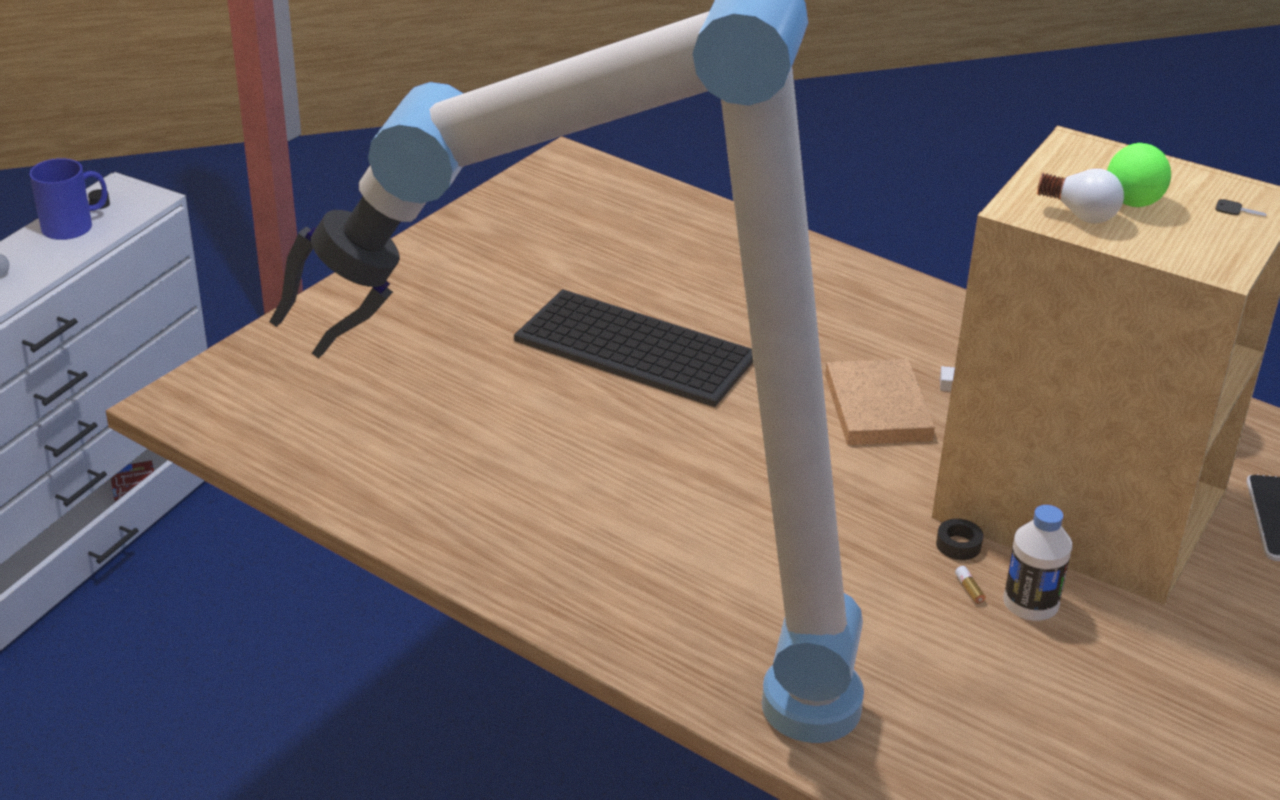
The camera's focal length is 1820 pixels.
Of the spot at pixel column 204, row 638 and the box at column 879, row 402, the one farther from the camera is the spot at pixel column 204, row 638.
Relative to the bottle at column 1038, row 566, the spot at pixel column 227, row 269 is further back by 2.22 m.
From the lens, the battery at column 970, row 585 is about 2.05 m away.
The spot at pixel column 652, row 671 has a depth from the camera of 1.95 m.
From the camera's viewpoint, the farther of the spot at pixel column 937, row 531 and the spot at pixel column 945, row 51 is the spot at pixel column 945, row 51.
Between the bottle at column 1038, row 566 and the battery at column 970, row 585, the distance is 0.10 m.
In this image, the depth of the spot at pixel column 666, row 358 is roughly 2.39 m.
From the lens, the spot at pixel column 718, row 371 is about 2.37 m away.
